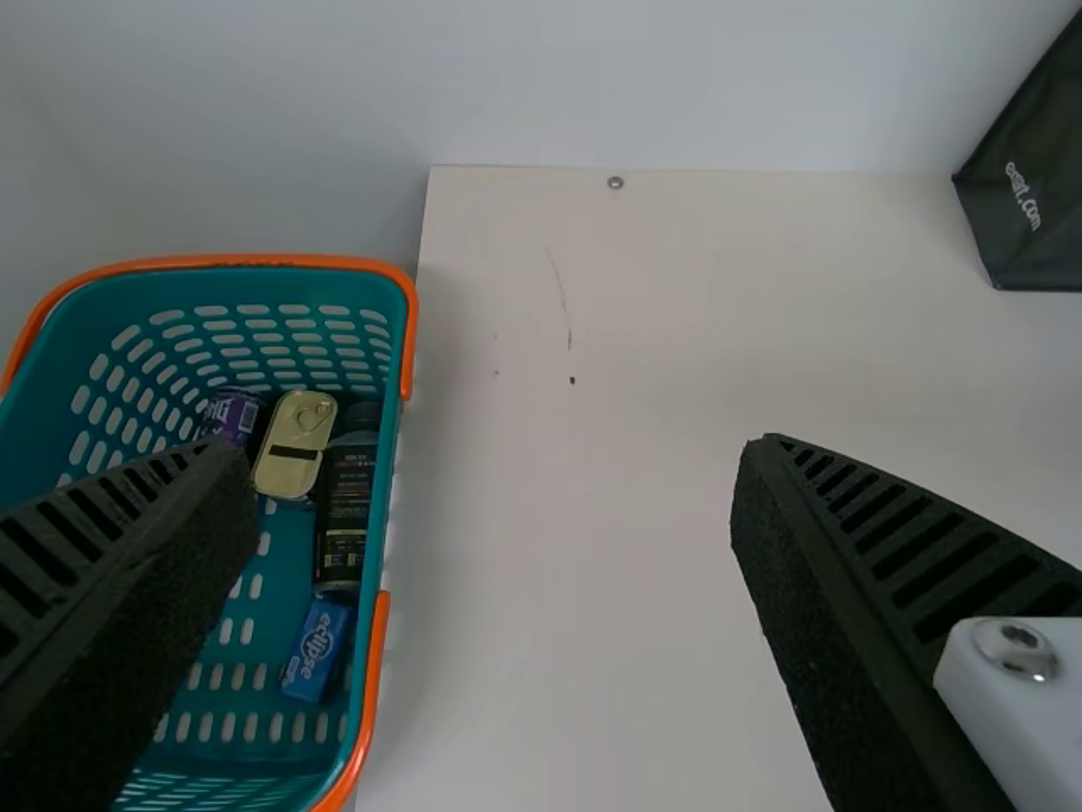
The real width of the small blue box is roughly 3.8 cm.
